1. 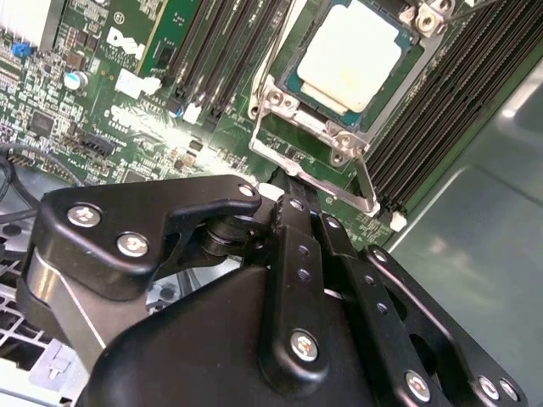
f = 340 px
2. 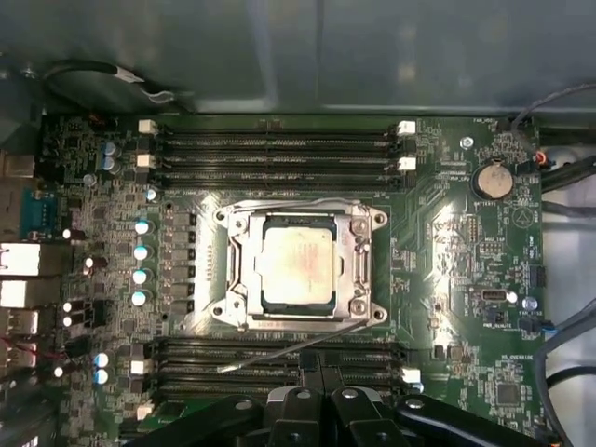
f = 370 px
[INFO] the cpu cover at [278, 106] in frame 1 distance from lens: 0.182 metres.
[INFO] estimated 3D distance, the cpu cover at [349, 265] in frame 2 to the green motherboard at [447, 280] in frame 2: 0.059 metres.
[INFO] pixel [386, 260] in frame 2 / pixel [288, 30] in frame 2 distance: 0.133 metres.
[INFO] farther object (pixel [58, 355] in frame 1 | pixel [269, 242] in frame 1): Pixel [58, 355] in frame 1.
